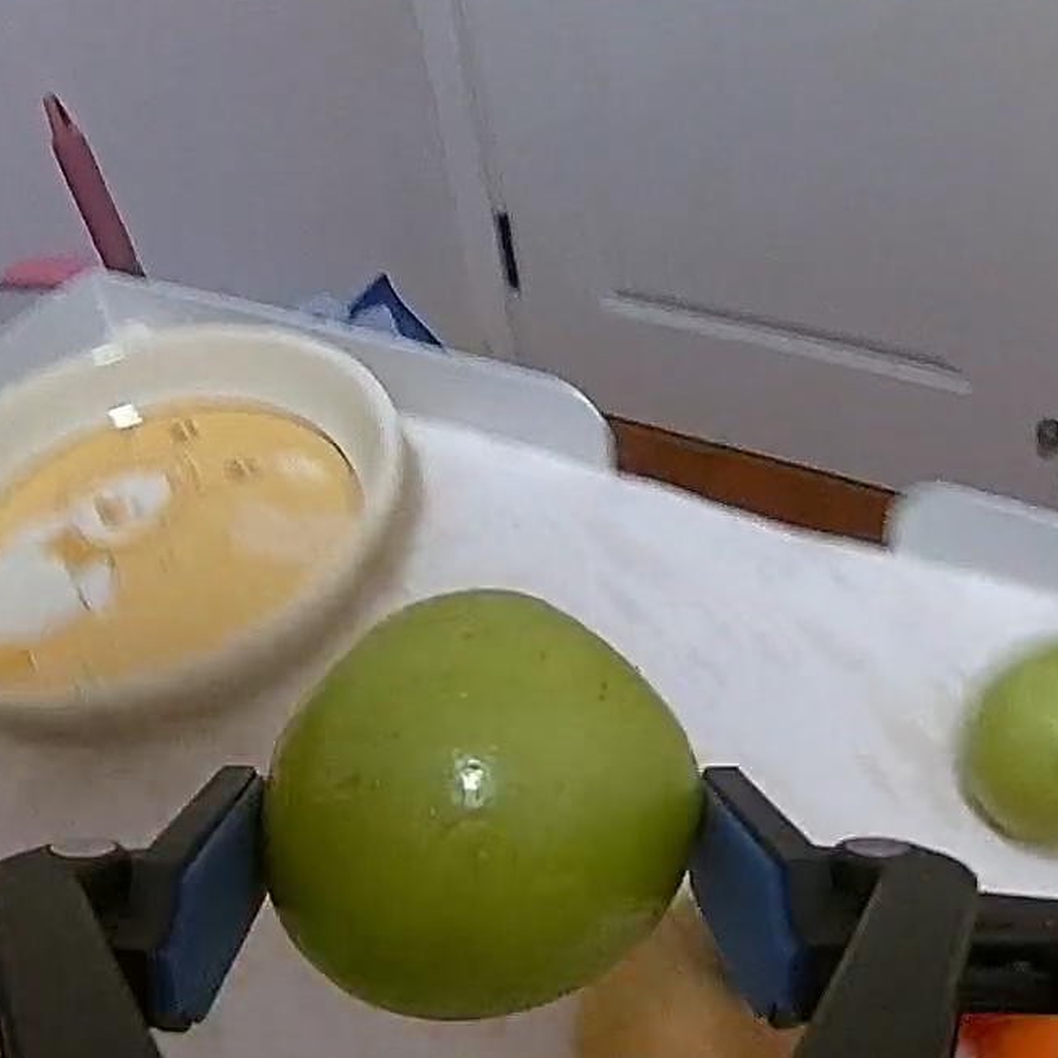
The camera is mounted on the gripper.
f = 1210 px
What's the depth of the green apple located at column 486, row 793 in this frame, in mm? Approx. 117 mm
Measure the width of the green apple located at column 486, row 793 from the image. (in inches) Approx. 1.9 in
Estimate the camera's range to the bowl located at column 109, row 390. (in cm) Approx. 48.8 cm
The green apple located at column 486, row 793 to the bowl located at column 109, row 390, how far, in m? Approx. 0.408 m
